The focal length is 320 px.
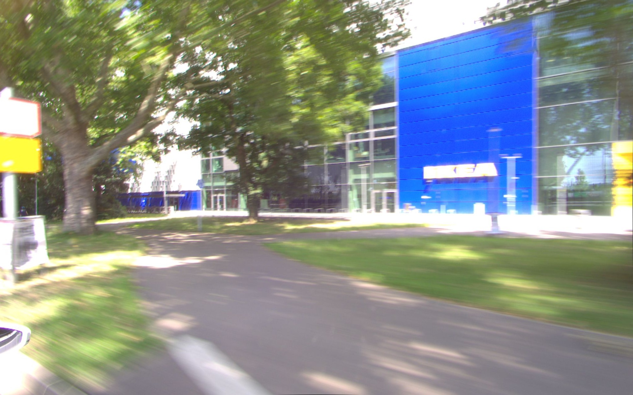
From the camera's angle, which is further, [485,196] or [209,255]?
[485,196]

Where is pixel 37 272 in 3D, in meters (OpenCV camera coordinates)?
(-5.96, 1.42, 6.91)

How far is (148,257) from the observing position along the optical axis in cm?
953

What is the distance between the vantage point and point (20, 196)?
47.2 meters

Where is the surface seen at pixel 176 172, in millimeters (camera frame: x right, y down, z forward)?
(-21593, -4569, 49634)

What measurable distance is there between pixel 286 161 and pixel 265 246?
13.6 m

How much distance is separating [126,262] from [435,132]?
89.0ft

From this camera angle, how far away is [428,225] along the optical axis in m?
20.0

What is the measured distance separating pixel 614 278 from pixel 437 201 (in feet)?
83.4

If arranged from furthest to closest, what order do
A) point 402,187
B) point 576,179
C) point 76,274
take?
point 402,187, point 576,179, point 76,274

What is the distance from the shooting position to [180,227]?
23.6 meters

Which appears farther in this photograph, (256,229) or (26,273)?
(256,229)

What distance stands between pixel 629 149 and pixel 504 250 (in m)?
21.4

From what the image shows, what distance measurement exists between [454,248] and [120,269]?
8681mm

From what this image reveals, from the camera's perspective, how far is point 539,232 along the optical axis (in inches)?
647

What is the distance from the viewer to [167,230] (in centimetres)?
2114

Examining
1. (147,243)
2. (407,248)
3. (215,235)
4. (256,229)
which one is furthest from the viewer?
(256,229)

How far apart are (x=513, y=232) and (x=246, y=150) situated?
20423 mm

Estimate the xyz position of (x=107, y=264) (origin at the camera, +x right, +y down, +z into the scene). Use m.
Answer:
(-5.14, 1.45, 7.94)

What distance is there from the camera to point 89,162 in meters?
12.9

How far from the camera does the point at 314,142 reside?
1552 cm

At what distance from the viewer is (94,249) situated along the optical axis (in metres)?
10.7

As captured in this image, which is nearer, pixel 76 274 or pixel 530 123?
pixel 76 274
